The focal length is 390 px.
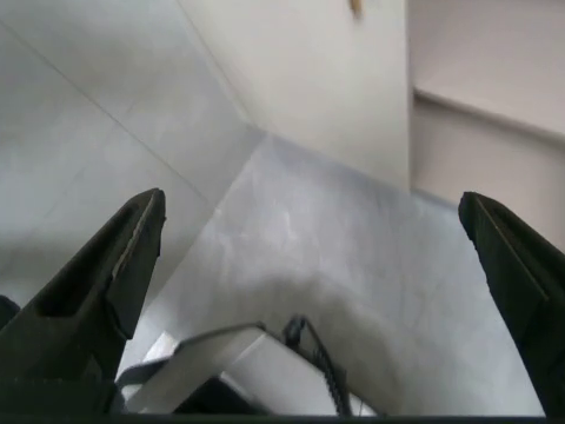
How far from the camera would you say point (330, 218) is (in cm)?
89.3

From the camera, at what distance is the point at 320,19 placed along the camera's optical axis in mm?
393

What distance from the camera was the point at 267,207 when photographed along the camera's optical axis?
0.96m

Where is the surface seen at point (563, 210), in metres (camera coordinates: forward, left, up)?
(0.628, -0.463, 0.003)

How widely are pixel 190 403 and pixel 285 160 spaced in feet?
1.92

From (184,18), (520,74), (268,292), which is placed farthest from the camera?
(268,292)

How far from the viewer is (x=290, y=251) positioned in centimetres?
90.9

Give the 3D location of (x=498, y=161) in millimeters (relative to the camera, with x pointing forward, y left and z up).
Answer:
(688, -389, 90)

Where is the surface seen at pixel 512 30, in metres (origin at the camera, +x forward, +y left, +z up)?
(0.490, -0.297, 0.235)

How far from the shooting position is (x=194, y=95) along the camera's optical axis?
0.73 metres

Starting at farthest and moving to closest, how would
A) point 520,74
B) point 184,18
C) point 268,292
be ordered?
point 268,292, point 184,18, point 520,74

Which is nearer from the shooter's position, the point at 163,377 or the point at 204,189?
the point at 163,377

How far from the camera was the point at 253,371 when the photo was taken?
0.60 metres

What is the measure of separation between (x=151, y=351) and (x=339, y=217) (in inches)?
22.80

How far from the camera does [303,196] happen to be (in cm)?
93.4

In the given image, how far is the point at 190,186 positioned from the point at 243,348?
1.316ft

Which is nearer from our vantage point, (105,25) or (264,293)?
(105,25)

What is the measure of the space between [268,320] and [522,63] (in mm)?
679

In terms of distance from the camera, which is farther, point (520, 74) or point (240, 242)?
point (240, 242)

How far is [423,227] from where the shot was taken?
0.80 meters

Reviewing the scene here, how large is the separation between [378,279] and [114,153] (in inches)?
22.35

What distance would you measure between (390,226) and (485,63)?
1.353 feet

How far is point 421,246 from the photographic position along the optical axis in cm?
79.4
